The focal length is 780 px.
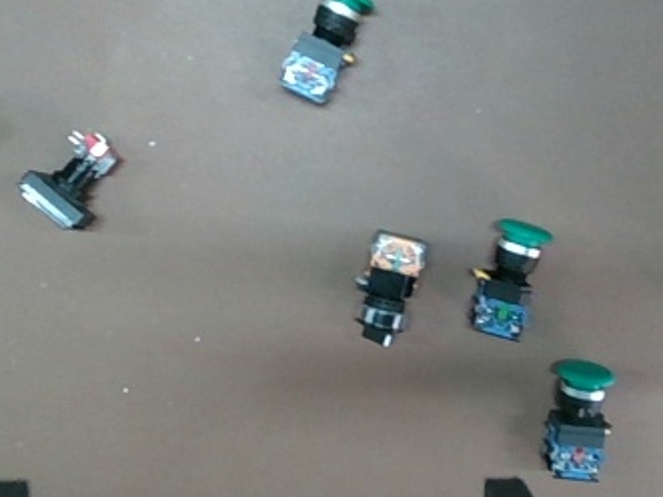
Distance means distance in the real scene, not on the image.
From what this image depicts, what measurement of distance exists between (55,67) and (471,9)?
0.296 m

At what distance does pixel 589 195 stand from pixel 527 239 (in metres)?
0.062

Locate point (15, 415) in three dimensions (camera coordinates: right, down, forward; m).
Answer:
(-0.239, 0.126, 0.580)

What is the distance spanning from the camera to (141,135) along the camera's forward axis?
0.548 metres

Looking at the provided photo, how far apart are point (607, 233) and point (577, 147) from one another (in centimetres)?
6.4

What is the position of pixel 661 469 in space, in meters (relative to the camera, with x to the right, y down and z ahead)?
(0.239, 0.160, 0.573)

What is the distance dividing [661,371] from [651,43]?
0.231 meters

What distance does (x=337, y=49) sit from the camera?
0.512 m

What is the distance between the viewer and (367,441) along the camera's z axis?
0.576 m

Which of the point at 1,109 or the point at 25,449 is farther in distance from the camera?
the point at 25,449

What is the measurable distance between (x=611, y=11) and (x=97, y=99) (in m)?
0.363

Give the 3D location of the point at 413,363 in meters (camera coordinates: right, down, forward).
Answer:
(0.059, 0.083, 0.566)

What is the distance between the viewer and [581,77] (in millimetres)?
535

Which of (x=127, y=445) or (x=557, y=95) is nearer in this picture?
(x=557, y=95)

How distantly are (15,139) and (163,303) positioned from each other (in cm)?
16.0

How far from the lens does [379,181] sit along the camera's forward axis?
1.799 feet

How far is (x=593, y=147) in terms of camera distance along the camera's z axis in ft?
1.776

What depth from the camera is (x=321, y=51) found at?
1.679ft

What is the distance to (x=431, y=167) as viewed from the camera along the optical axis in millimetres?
546

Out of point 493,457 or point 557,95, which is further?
point 493,457

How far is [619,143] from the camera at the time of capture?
0.541 metres
